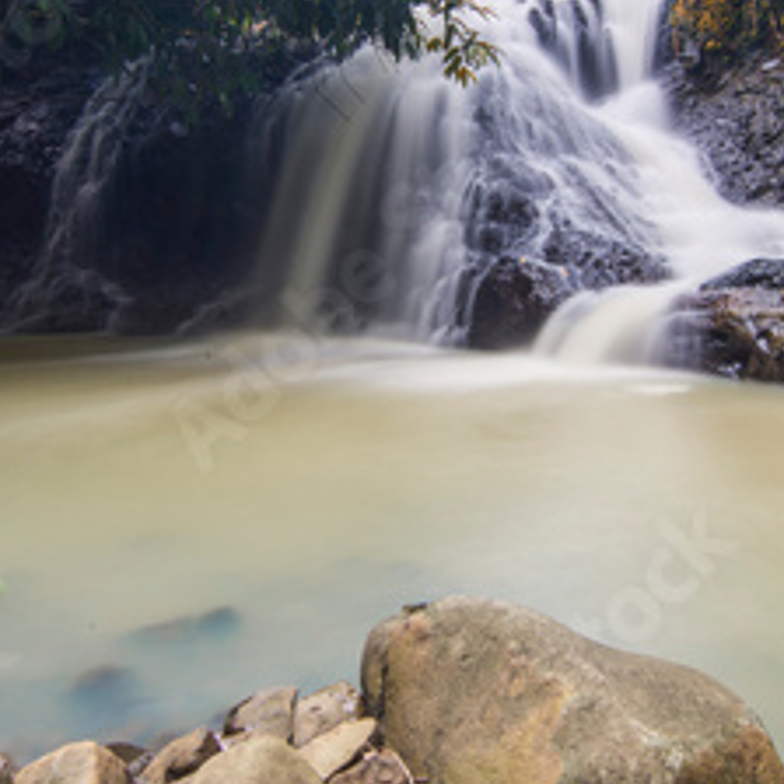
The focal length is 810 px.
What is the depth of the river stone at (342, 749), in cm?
124.4
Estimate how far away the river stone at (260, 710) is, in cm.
136.4
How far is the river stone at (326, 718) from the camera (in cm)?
136.3
